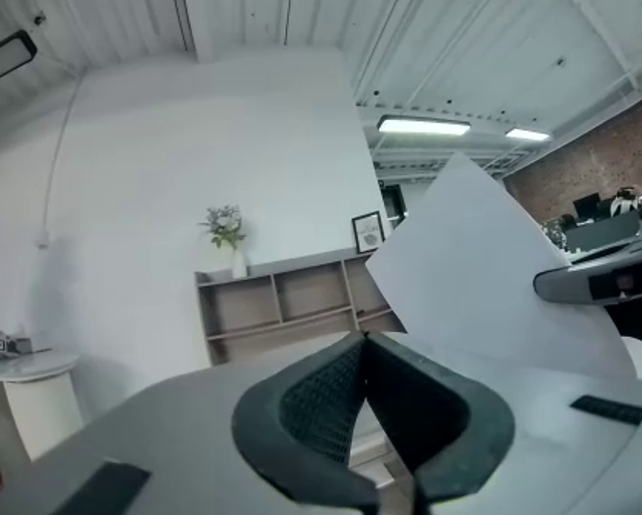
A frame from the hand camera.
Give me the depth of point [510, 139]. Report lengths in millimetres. 3173 mm
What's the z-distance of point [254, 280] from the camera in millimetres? 1136 mm
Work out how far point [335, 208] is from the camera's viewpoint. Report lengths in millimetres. 1252 mm
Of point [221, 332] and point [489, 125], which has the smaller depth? point [221, 332]
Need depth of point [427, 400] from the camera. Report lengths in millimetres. 70 mm
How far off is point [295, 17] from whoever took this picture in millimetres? 1172 mm
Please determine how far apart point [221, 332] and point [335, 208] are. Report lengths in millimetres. 828 mm
